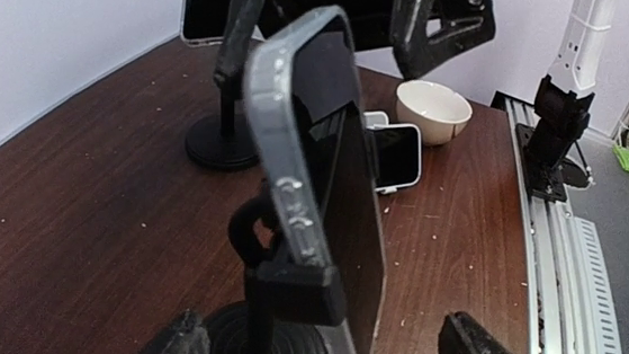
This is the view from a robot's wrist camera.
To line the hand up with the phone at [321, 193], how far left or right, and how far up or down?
0.001 meters left, 0.032 meters up
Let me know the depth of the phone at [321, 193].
about 0.100 meters
